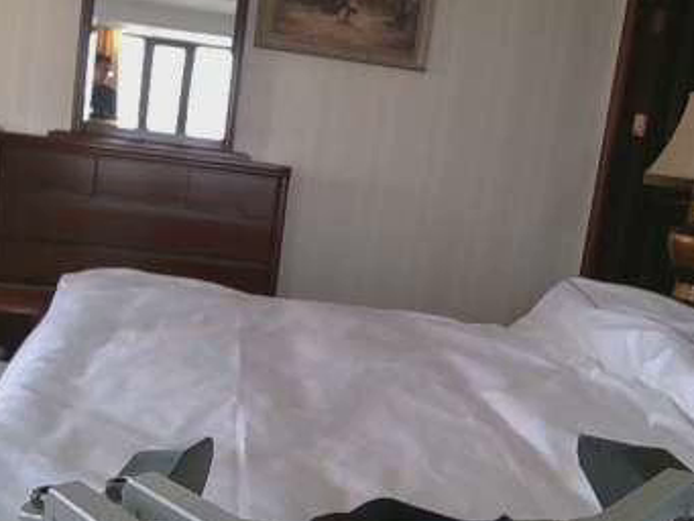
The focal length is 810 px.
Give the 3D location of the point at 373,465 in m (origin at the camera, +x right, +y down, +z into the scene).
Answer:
(0.030, 0.228, 0.888)

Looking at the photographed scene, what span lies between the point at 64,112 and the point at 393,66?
4.885 ft

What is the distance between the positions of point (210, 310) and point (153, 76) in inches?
88.63

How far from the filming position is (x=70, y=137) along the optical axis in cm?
324.0

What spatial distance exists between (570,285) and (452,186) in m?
2.038

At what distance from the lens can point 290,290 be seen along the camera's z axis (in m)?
3.792

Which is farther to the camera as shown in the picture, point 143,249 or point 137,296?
point 143,249

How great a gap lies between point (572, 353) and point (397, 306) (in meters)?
2.249

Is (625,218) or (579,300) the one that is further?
(625,218)

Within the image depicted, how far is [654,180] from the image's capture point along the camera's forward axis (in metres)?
2.725

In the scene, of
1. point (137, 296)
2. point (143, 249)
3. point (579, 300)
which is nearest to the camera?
point (137, 296)

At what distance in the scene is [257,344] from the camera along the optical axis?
1.305 meters

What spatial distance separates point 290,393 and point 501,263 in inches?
117.86

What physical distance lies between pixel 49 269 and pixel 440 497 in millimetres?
2626

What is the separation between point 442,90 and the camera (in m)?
3.783

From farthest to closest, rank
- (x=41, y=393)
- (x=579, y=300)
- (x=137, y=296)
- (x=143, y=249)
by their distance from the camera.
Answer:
1. (x=143, y=249)
2. (x=579, y=300)
3. (x=137, y=296)
4. (x=41, y=393)

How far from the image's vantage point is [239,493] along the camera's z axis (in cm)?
74.5

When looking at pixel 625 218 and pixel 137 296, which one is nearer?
pixel 137 296

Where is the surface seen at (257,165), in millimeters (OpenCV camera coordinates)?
(-357, -377, 3218)

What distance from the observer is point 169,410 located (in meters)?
0.968

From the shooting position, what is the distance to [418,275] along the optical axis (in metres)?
3.889

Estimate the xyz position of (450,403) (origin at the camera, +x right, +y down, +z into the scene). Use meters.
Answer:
(0.150, 0.208, 1.153)

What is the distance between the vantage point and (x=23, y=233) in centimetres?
308.4
